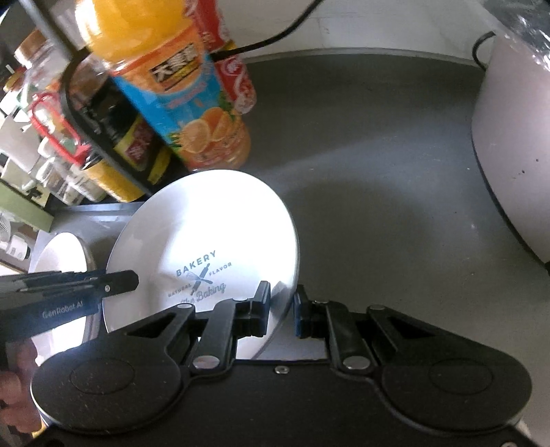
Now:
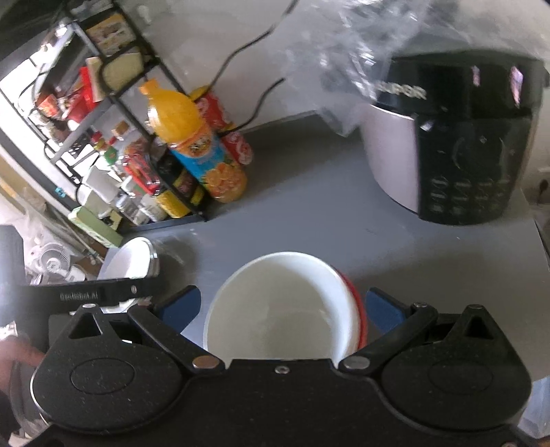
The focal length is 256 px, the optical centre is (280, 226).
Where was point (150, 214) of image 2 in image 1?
[83, 190]
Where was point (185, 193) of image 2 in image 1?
[137, 164]
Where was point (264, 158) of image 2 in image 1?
[277, 106]
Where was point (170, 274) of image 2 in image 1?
hidden
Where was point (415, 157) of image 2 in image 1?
out of view
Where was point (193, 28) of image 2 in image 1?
out of view
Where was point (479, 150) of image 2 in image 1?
out of view
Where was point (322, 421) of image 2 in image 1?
on the gripper
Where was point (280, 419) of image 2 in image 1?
on the gripper
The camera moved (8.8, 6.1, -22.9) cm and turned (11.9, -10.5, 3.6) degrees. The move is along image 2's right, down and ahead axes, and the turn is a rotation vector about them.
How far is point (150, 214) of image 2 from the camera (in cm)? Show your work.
In image 1: (83, 190)
Lens distortion: too large to triangulate
Depth by eye ≈ 57.6 cm
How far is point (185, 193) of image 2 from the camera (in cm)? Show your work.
In image 1: (137, 164)
Lens distortion: too large to triangulate
Depth by eye ≈ 50.2 cm
